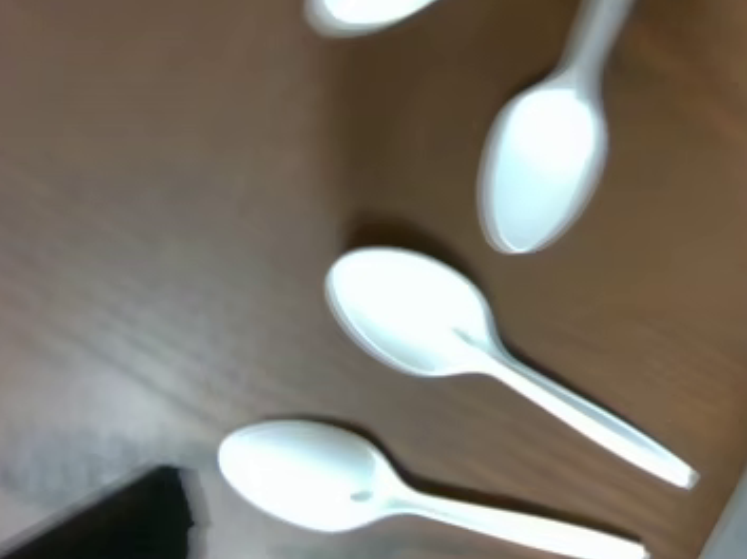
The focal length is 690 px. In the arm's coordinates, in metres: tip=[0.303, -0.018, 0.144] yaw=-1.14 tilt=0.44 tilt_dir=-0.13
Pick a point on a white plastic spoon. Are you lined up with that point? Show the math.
White plastic spoon: pixel (410, 309)
Where the gripper would land: (367, 321)
Offset right in the image ≈ 0.015 m
Offset up in the image ≈ 0.004 m
Image right, in the arm's axes = (cos(yaw), sin(yaw)) = (cos(-1.14), sin(-1.14)) = (0.418, -0.909)
Image up, in the arm's axes = (-sin(yaw), cos(yaw)) = (0.909, 0.418)
Move = offset right × image right + offset up × image up = 0.015 × (0.418, -0.909) + 0.004 × (0.909, 0.418) = (0.010, -0.012) m
Goal = tip + move = (0.303, -0.018) + (0.010, -0.012) = (0.313, -0.030) m
Distance to move = √(0.010² + (-0.012)²) = 0.016 m
Lined up (within 0.02 m)? 0.016 < 0.02, so yes
